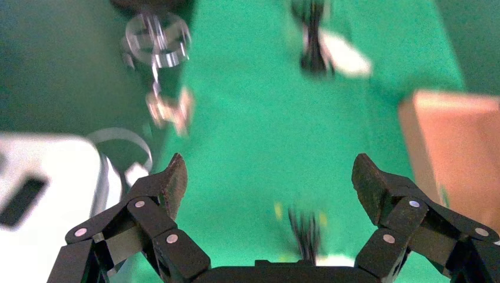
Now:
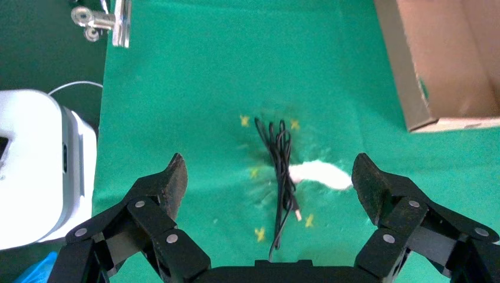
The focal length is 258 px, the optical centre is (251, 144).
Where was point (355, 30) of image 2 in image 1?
[381, 135]
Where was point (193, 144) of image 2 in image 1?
[229, 227]
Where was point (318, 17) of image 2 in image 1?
[348, 121]
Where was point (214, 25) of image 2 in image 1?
[259, 119]
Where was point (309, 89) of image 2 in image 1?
[338, 186]
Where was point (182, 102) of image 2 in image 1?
[224, 185]
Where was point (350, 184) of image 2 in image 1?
hidden
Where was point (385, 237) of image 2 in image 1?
on the gripper
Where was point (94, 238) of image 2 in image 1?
on the gripper
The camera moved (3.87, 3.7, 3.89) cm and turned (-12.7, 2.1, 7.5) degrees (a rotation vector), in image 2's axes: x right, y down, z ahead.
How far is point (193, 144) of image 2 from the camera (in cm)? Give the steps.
Match in image 1: (229, 227)
Lens distortion: small
With the camera's turn undone = (229, 227) rotated by (12.7, -2.1, -7.5) degrees = (228, 170)
Disparity in x = 228 - 193 = 35 px
Pixels from centre = 228 - 251 = -23 px
Depth = (focal length * move right - pixels from centre * move ahead) / disparity = (258 * 3.87 - (-23) * 3.89) / 35 = (998.46 - (-89.47)) / 35 = 1087.93 / 35 = 31.1 cm
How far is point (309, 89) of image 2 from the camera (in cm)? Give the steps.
Match in image 1: (338, 186)
Lens distortion: small
With the camera's turn undone = (338, 186) rotated by (12.7, -2.1, -7.5) degrees = (328, 118)
Disparity in y = 118 - 89 = 29 px
Pixels from centre = 118 - 144 = -26 px
Depth = (focal length * move down - pixels from centre * move ahead) / disparity = (258 * 3.7 - (-26) * 3.89) / 29 = (954.6 - (-101.14)) / 29 = 1055.74 / 29 = 36.4 cm
